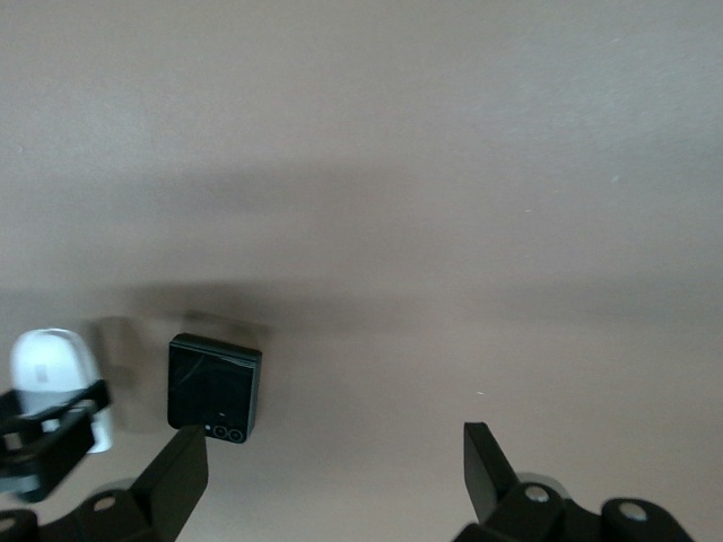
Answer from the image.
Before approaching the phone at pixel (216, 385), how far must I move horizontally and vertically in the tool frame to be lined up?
Go 10.6 cm left and 5.2 cm down.

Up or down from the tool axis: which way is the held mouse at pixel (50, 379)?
The gripper should go down.

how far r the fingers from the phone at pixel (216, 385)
I'd put it at 21.6 cm.

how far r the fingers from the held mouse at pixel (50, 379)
I'd put it at 29.5 cm.

